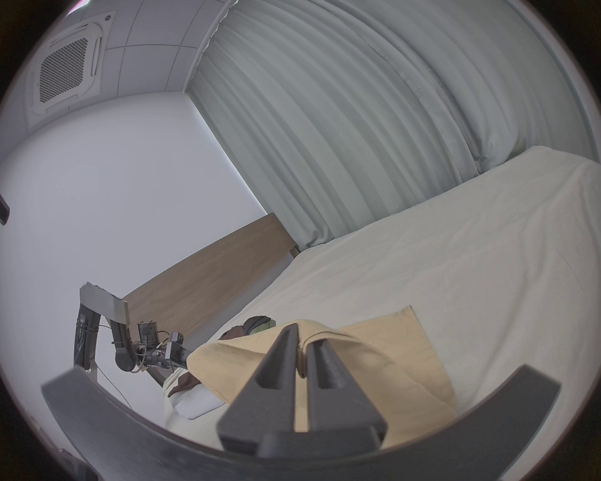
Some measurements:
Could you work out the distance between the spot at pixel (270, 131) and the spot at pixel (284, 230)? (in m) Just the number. 0.859
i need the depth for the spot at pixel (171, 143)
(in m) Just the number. 1.110
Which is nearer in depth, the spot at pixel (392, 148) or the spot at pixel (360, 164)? spot at pixel (392, 148)
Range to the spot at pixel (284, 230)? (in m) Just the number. 1.513
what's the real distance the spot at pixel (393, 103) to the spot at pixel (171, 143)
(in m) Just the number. 1.779
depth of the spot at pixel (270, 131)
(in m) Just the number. 1.140
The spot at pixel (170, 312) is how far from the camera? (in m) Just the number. 0.739
